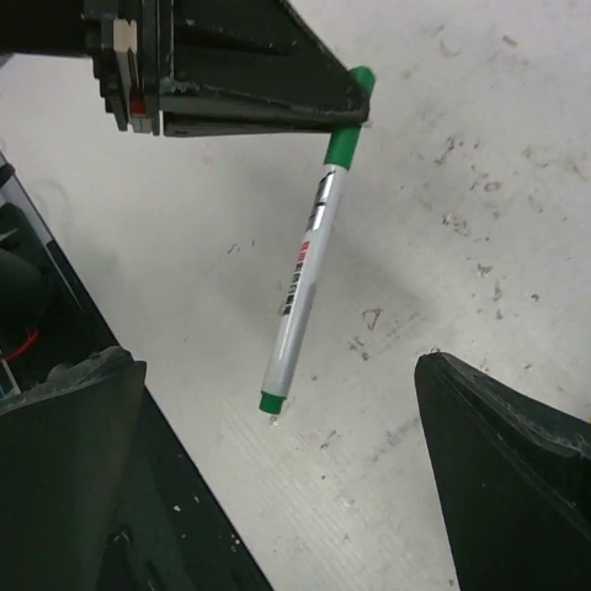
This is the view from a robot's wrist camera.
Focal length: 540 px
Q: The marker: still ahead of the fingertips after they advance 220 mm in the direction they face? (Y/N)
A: N
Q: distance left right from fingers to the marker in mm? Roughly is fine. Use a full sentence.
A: The left/right displacement of the marker relative to the tool tip is 25 mm to the right.
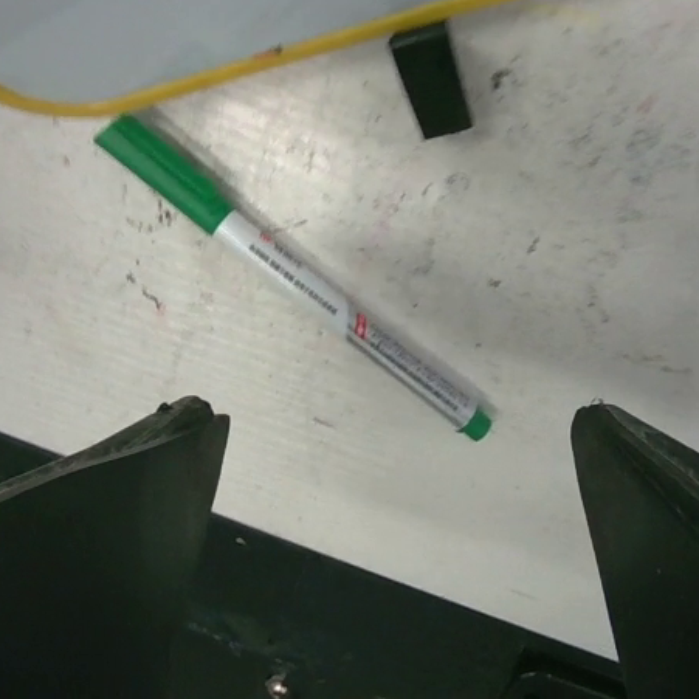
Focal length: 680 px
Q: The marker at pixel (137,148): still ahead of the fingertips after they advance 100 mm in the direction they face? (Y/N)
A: N
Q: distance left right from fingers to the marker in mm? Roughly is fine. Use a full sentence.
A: The left/right displacement of the marker relative to the tool tip is 72 mm to the left.
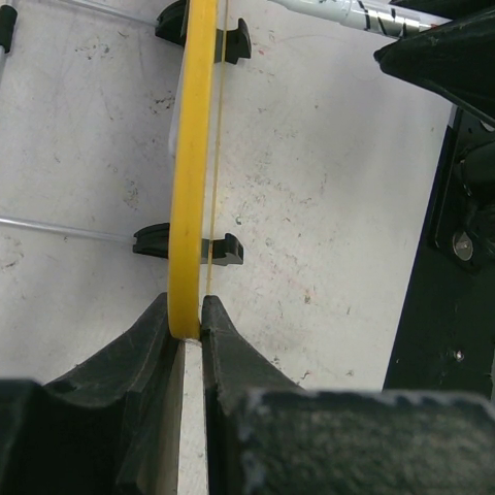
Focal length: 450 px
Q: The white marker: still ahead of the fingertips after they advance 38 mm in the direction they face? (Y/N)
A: Y
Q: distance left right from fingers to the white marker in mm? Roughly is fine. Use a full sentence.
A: The left/right displacement of the white marker relative to the tool tip is 70 mm to the right.
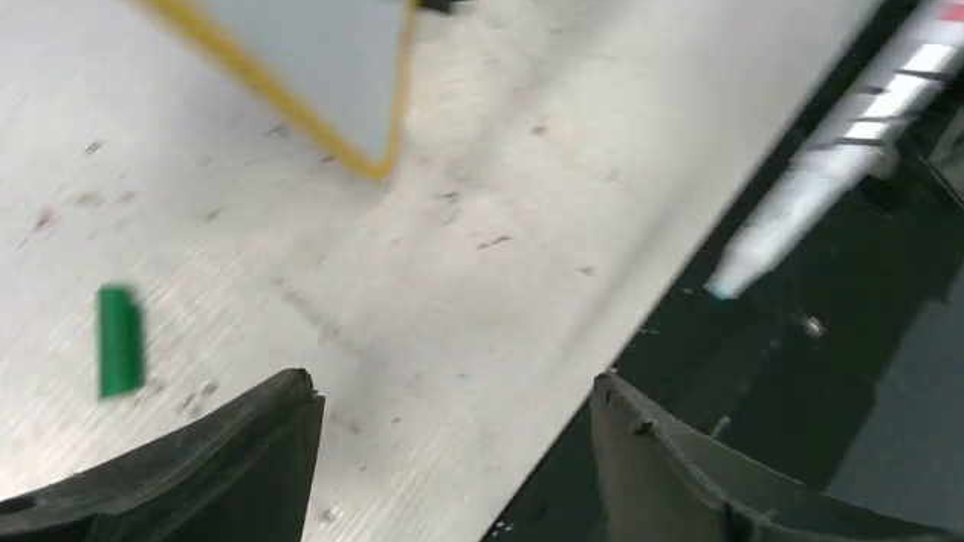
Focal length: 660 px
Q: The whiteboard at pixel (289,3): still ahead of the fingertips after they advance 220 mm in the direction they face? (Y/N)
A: N
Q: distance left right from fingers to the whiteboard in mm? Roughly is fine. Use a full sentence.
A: The left/right displacement of the whiteboard relative to the tool tip is 48 mm to the left.
